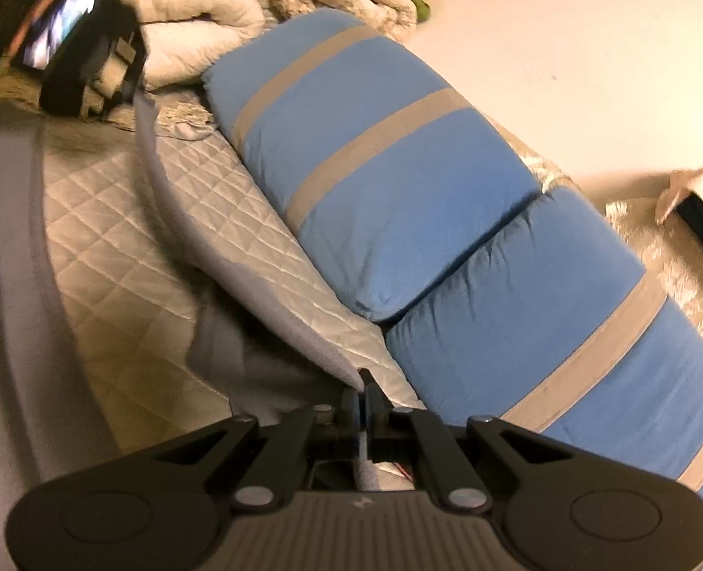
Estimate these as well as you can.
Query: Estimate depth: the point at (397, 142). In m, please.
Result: Estimated at 0.468 meters.
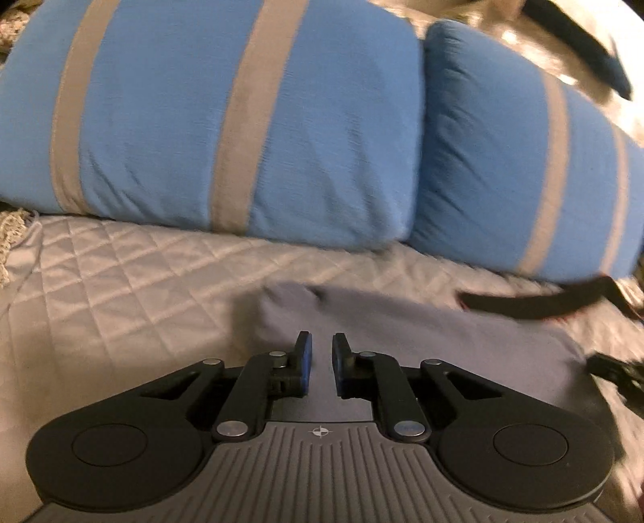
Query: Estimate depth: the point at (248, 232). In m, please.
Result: Estimated at 0.327 meters.
